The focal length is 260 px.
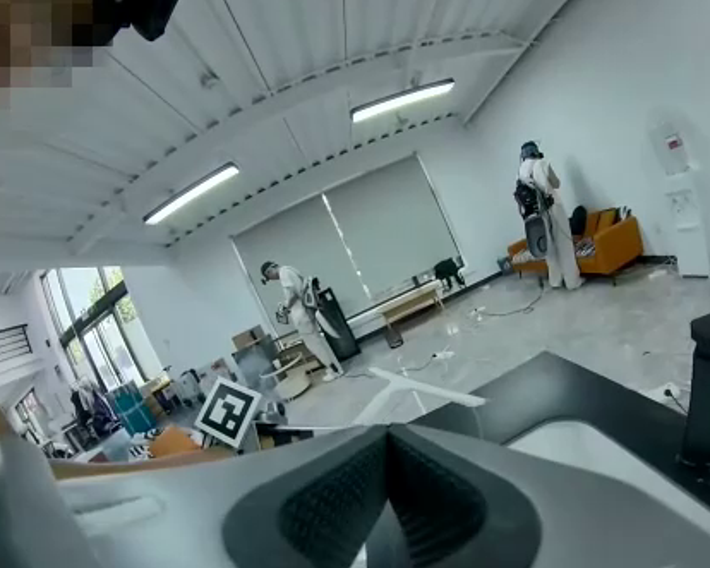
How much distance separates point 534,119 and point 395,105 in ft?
6.289

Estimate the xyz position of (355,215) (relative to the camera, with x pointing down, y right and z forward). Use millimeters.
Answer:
(-1177, 3, 4398)

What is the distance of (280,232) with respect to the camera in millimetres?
4440

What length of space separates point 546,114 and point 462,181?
1.903 m

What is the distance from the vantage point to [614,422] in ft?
0.816

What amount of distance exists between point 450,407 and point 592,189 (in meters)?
3.374

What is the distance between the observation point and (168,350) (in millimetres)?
4457

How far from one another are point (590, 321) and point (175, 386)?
5.869 meters

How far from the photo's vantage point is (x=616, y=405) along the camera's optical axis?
0.270 m

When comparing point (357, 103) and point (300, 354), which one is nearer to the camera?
point (357, 103)

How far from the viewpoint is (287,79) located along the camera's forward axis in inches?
79.84

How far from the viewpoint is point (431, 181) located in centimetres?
424.5

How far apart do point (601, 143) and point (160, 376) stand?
780.4cm

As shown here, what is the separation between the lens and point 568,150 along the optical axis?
233.0cm

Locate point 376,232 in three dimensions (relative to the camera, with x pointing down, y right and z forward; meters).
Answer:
(-0.888, 0.359, 4.413)

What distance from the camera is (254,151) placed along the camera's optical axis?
298.1cm

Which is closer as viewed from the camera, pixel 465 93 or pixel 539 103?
pixel 539 103

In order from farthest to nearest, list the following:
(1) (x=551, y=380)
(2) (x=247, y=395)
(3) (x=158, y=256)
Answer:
(3) (x=158, y=256) → (1) (x=551, y=380) → (2) (x=247, y=395)

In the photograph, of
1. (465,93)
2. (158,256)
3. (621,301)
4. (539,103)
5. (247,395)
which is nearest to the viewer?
(247,395)

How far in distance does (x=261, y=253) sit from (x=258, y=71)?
3047 millimetres

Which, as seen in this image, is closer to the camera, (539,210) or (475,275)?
(539,210)

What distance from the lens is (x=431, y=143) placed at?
4.183m

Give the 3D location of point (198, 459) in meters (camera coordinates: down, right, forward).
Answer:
(0.195, -0.185, 0.242)
